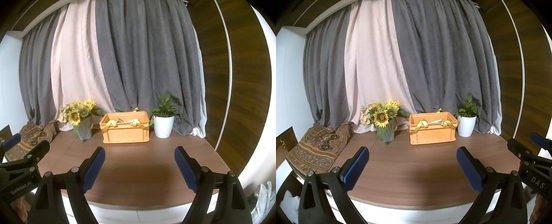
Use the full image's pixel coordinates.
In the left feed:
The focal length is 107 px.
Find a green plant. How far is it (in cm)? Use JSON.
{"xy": [164, 119], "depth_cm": 61.5}
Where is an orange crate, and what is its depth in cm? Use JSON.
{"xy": [125, 127], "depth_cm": 60.3}
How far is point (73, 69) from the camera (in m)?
0.614
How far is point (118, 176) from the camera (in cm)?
41.1
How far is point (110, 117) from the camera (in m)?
0.755
